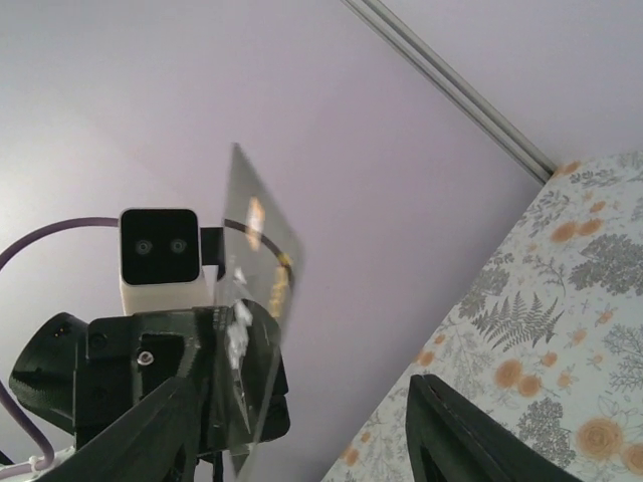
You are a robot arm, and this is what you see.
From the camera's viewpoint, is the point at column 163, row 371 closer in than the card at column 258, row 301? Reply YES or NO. NO
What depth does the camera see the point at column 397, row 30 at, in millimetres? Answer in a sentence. The point at column 397, row 30 has a depth from the camera of 736 millimetres.
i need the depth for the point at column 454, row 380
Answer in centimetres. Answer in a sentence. The estimated depth of the point at column 454, row 380 from the camera is 63.3 centimetres.
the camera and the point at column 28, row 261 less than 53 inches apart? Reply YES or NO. YES
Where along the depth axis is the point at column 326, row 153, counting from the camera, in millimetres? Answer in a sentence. Looking through the camera, the point at column 326, row 153 is about 739 millimetres away.
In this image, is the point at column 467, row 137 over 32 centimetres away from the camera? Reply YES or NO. YES
